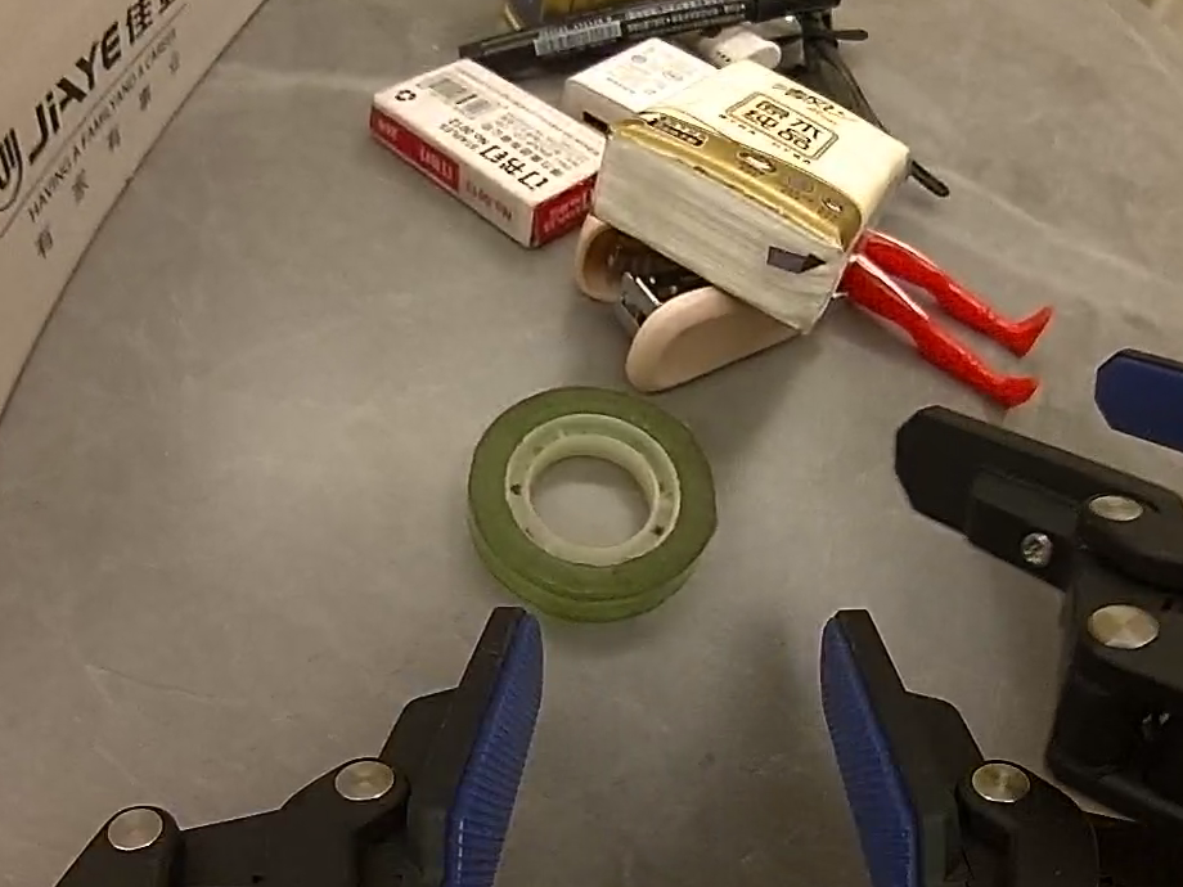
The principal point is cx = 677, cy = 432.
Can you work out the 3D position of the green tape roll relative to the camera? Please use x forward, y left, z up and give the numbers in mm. (137, 19, -27)
